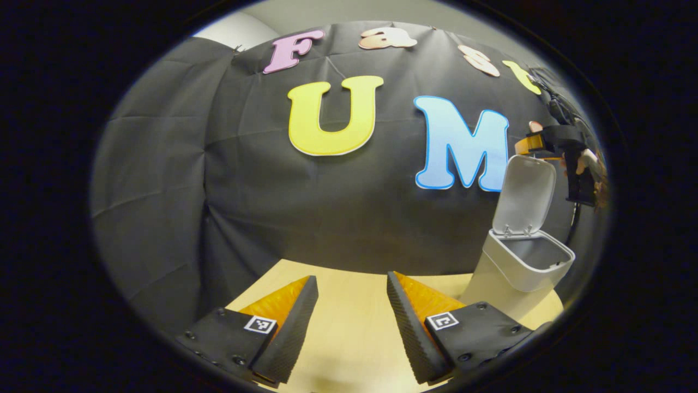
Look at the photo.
Question: Please report the distance between the lens and point x=271, y=258. (in centimetres) A rough figure will do. Just the number.
Answer: 69

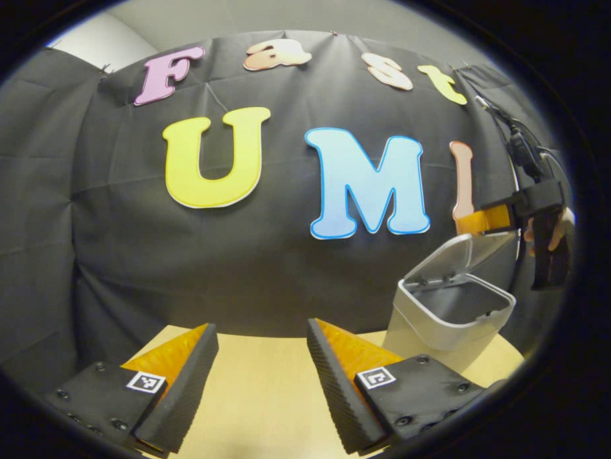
Question: Please report the distance between the lens and the table at x=259, y=393. (in centimetres) A rough figure will do. Just the number.
Answer: 36

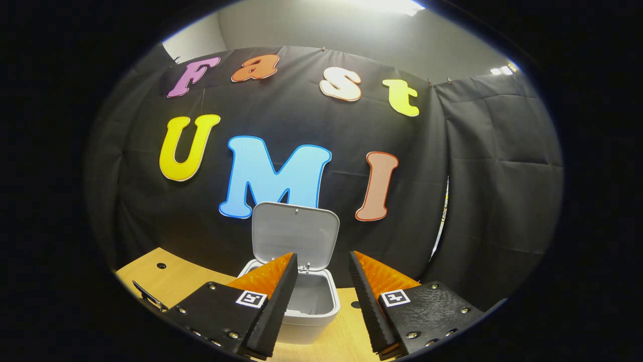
Question: Please report the distance between the lens and point x=296, y=193. (in centimetres) A rough figure will do. Just the number.
Answer: 49

